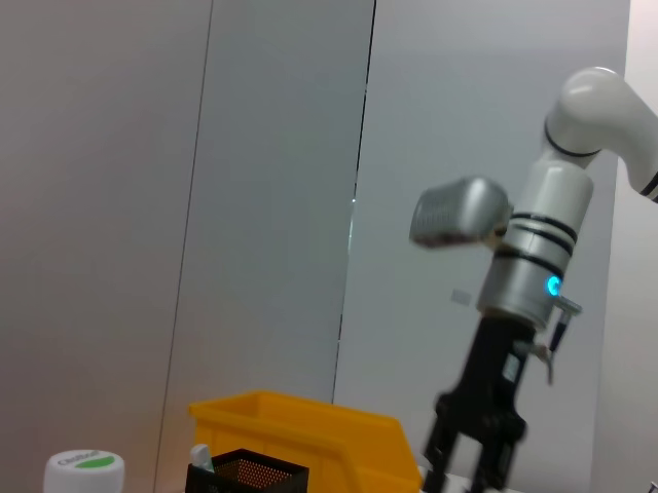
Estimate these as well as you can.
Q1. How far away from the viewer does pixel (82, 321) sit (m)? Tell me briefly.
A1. Depth: 0.594 m.

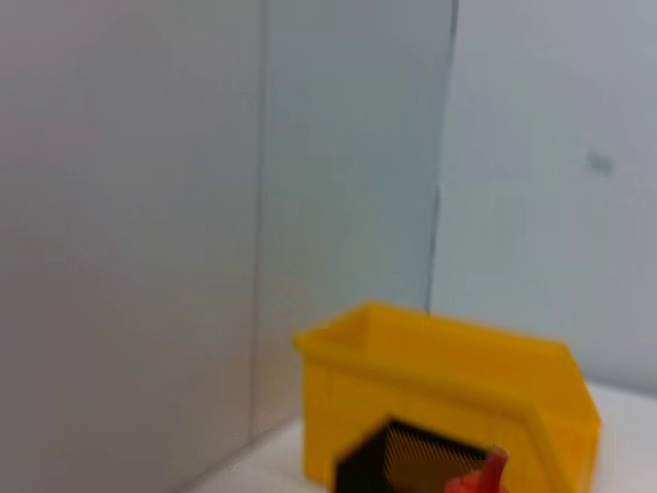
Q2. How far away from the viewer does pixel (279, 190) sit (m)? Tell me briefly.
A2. Depth: 0.535 m.

